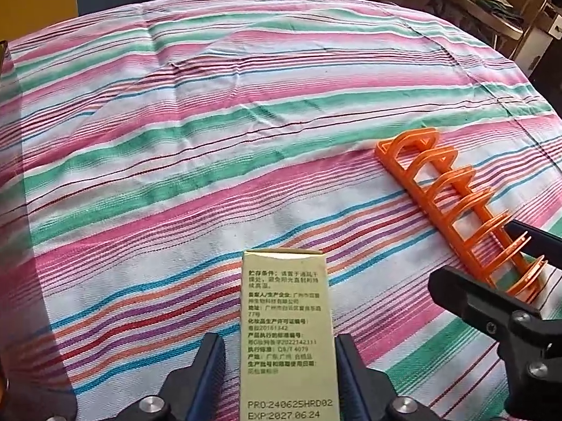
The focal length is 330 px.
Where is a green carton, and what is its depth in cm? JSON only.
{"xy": [288, 352], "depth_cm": 9.9}
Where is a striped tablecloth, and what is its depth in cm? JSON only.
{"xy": [231, 121], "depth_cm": 19.8}
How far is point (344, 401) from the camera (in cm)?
9.2
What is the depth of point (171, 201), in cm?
16.0
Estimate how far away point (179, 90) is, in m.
0.21
